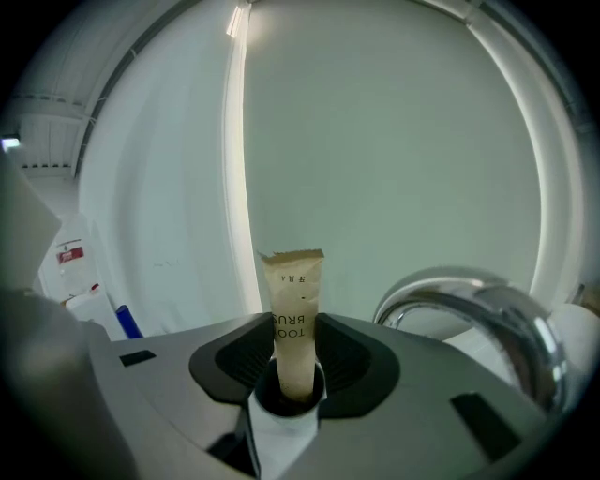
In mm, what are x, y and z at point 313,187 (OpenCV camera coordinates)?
(31, -113, 282)

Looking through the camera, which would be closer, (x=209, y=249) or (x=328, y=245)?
(x=209, y=249)

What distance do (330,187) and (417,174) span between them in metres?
0.20

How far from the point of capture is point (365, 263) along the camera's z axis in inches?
11.61

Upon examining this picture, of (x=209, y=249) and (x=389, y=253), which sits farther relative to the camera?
(x=389, y=253)

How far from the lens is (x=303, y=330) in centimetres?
9.5

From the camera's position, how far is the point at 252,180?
0.973 ft

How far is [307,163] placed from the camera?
27.3 centimetres

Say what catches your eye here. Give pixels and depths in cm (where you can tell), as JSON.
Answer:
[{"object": "chrome tap", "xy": [474, 307]}, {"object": "cup", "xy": [277, 433]}, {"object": "toothbrush", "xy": [296, 319], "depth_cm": 9.4}]

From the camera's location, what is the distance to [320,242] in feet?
0.99

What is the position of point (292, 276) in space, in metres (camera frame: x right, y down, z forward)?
(-0.004, 0.023, 0.095)

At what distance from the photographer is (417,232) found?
0.27 m

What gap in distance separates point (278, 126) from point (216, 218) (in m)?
0.25

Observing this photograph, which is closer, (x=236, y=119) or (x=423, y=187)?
(x=423, y=187)

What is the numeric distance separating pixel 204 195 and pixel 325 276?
305mm

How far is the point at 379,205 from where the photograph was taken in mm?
269

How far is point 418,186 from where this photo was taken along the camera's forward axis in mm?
246

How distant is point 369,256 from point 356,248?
35 mm
